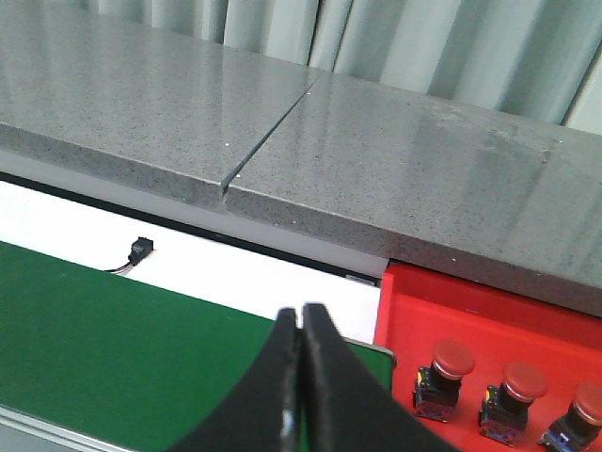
Which would the camera see as farther away: the surface at (201, 365) or the surface at (142, 111)? Tell me briefly.
Looks like the surface at (142, 111).
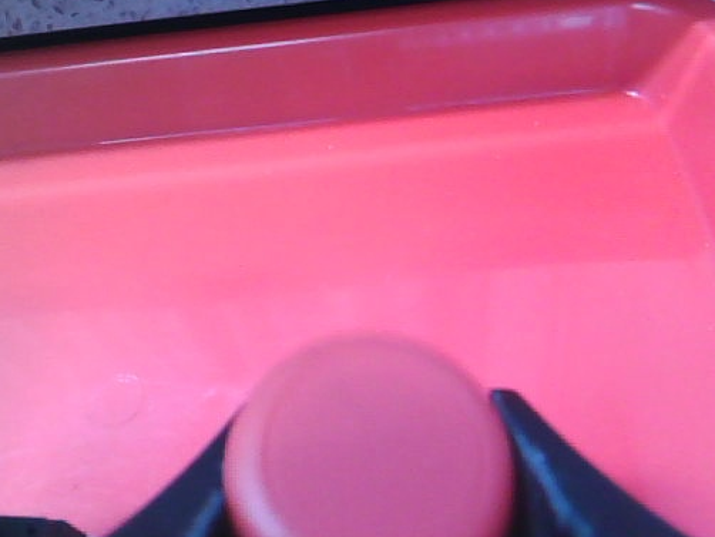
Which would the camera see as farther away: the surface at (345, 460) or the surface at (181, 282)? Tell me briefly.
Looks like the surface at (181, 282).
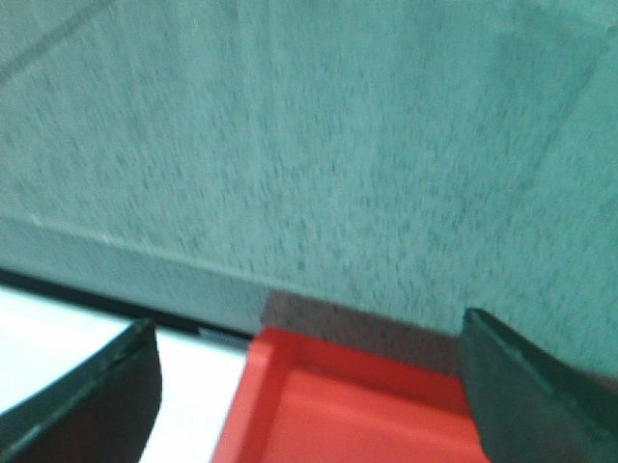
Which would the camera see as farther away: the surface at (427, 423) or the surface at (441, 32)? Tell me briefly.
Looks like the surface at (441, 32).
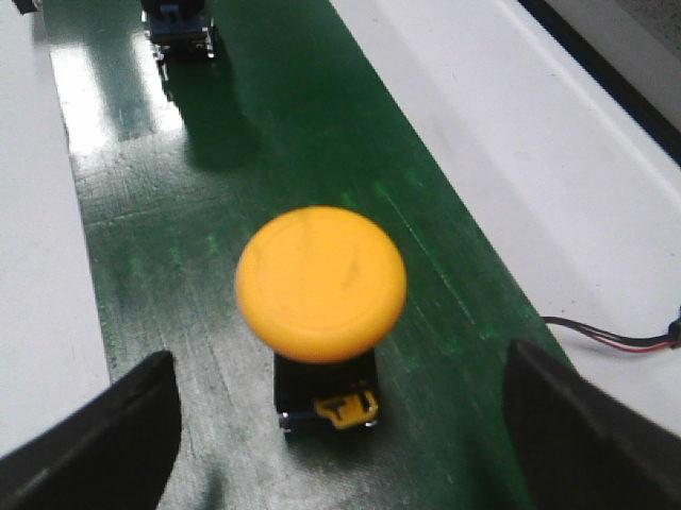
Which would the camera see as farther away: the surface at (430, 414) or the surface at (507, 147)? Tell me briefly.
Looks like the surface at (507, 147).
